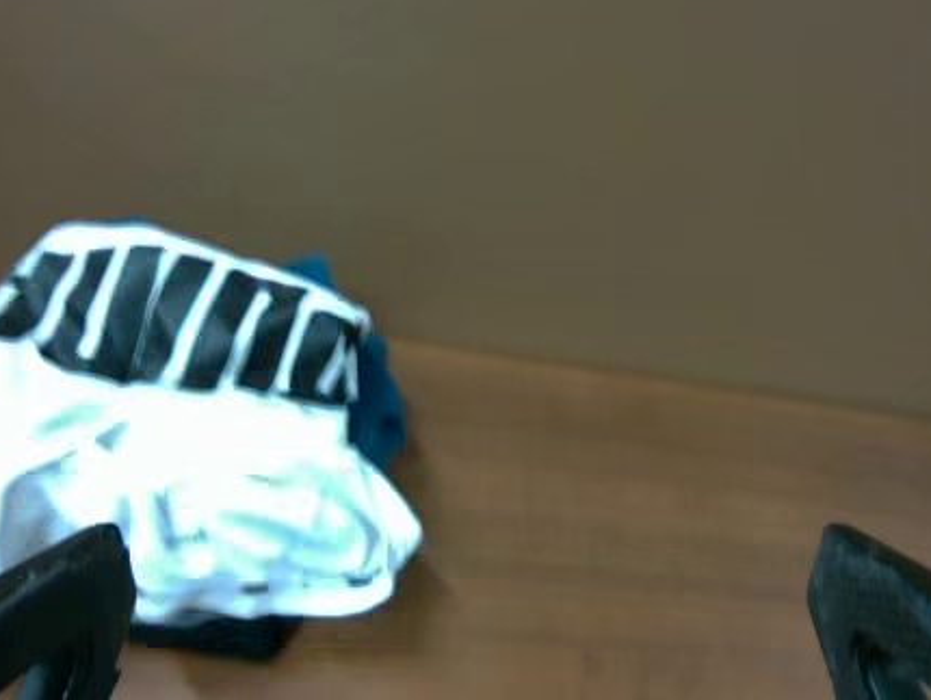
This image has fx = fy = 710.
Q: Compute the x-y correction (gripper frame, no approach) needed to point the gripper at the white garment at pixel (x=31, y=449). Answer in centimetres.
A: left: 19.4 centimetres, then down: 11.5 centimetres
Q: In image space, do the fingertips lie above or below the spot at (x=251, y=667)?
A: above
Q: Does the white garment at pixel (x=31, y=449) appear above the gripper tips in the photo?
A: yes
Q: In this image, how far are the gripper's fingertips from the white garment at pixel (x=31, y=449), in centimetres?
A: 28.6 centimetres
